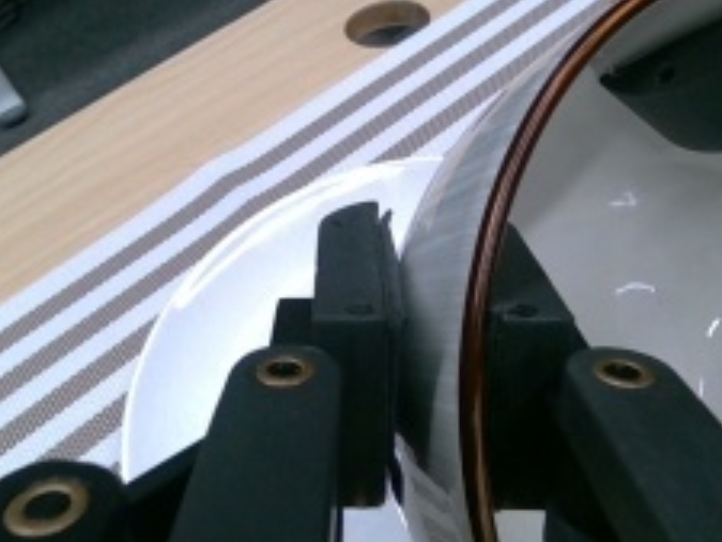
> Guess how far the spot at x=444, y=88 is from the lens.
About 348 mm
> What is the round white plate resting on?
The white plate is on a striped placemat.
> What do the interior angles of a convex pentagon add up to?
The interior angles of a convex pentagon add up to 540 degrees.
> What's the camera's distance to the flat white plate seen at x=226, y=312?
About 263 mm
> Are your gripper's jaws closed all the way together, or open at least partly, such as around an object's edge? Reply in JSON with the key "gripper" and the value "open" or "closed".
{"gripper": "open"}
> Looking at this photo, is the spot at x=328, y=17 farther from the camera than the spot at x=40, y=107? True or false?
False
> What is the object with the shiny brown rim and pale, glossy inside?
A bowl or similar deep dish
